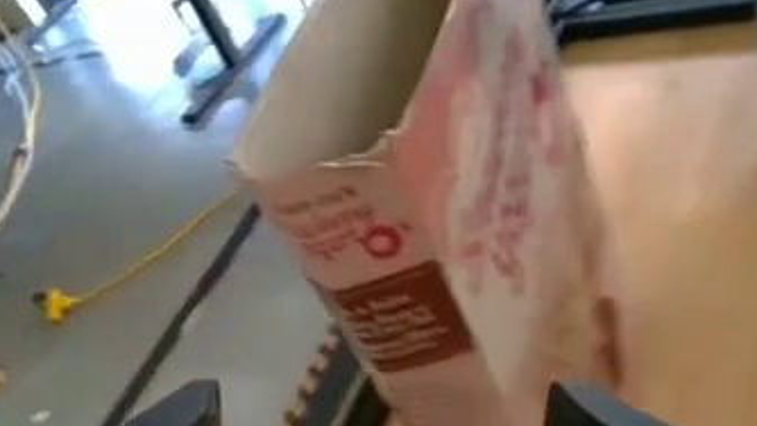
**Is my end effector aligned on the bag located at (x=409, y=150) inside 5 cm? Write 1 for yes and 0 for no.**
1

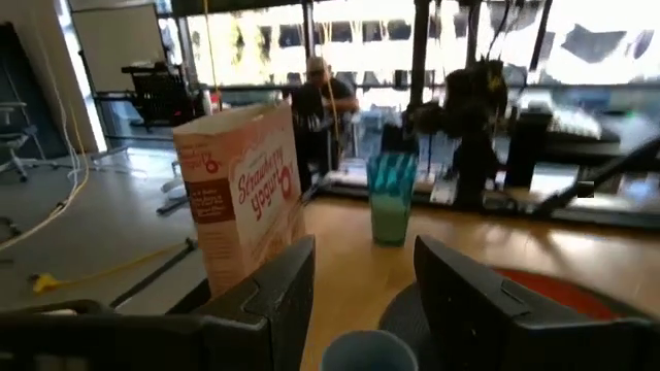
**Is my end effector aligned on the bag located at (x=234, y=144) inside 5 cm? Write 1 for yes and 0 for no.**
0

